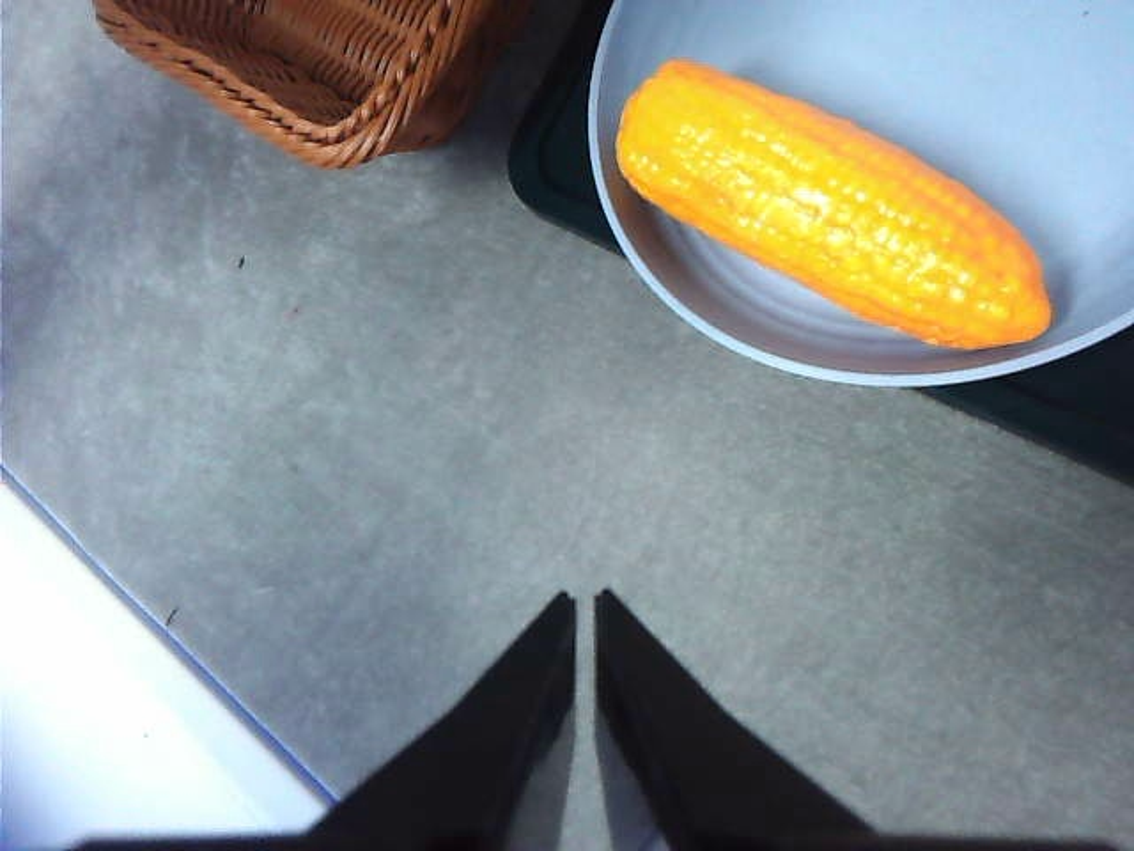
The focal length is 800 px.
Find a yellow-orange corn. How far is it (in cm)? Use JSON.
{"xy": [837, 208], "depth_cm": 21.7}
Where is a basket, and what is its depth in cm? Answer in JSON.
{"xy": [344, 84], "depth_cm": 34.8}
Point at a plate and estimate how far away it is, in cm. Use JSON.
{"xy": [1010, 93], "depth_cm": 24.6}
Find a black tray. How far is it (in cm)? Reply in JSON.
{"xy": [1072, 406], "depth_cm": 22.5}
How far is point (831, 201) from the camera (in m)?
0.218
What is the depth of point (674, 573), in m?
0.263
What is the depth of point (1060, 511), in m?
0.224
